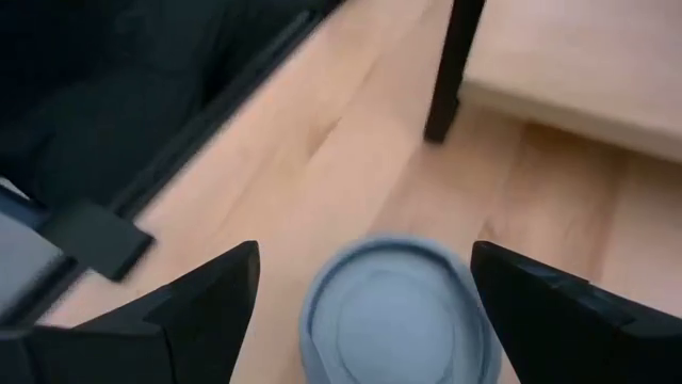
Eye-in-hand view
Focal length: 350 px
Q: Between the surface at (484, 211) and the surface at (502, 257), which is at greater depth? Use a full sentence.
A: Comparing the surface at (502, 257) and the surface at (484, 211), the more distant object is the surface at (484, 211).
Q: How far apart, point to point, are the surface at (415, 171) and the surface at (484, 211)? (in centimetres) Use a full sentence.
A: The surface at (415, 171) and the surface at (484, 211) are 3.9 cm apart.
Q: Camera-wise, the surface at (382, 67) or the surface at (555, 304), which is closer? Use a full sentence.
A: Of the surface at (382, 67) and the surface at (555, 304), nearest the camera position is the surface at (555, 304).
Q: The surface at (410, 216) is how far from the surface at (502, 257)? (in centimetres) Use a full sentence.
A: The distance separating the surface at (502, 257) and the surface at (410, 216) is roughly 7.6 cm.
Q: Please tell me the depth of the surface at (676, 190) as seen from the camera. (in centimetres) Use a full sentence.
A: The distance from the camera to the surface at (676, 190) is 16.5 cm.
Q: Please tell me the depth of the surface at (415, 171) as seen from the camera. (in centimetres) Use a full sentence.
A: The distance from the camera to the surface at (415, 171) comes out to 18.0 cm.
